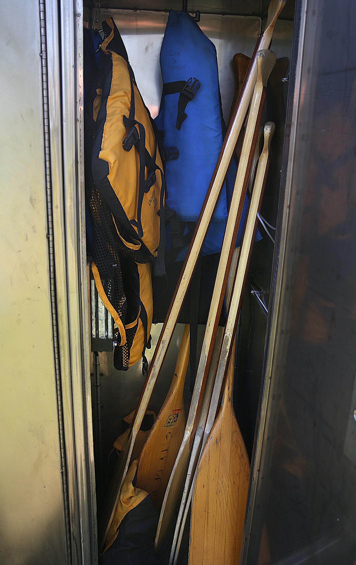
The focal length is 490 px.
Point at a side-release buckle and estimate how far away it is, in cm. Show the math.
Position in the image: (186, 99)
Endpoints: (176, 127), (194, 77)
Size in pixels = sqrt((194 - 176)**2 + (127 - 77)**2) = 53 px
Actual size ~ 13.4 cm
Distance = focal length * actual size / size in pixels = 490 * 13.4 / 53 = 123.9 cm
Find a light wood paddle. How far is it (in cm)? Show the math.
Position in the image: (219, 290)
Endpoints: (158, 547), (267, 49)
Size in pixels = sqrt((267 - 158)**2 + (547 - 49)**2) = 510 px
Actual size ~ 127.2 cm
Distance = focal length * actual size / size in pixels = 490 * 127.2 / 510 = 122.2 cm
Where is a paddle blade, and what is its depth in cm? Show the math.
Position in the image: (165, 433)
Endpoints: (156, 509), (189, 326)
Size in pixels = sqrt((189 - 156)**2 + (509 - 326)**2) = 186 px
Actual size ~ 52.5 cm
Distance = focal length * actual size / size in pixels = 490 * 52.5 / 186 = 138.3 cm
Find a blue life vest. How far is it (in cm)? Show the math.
Position in the image: (193, 127)
Endpoints: (181, 12), (207, 254)
Size in pixels = sqrt((207 - 181)**2 + (254 - 12)**2) = 243 px
Actual size ~ 62.2 cm
Distance = focal length * actual size / size in pixels = 490 * 62.2 / 243 = 125.4 cm
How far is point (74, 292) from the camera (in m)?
1.05
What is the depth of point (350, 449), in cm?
90.6
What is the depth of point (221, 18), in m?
1.39
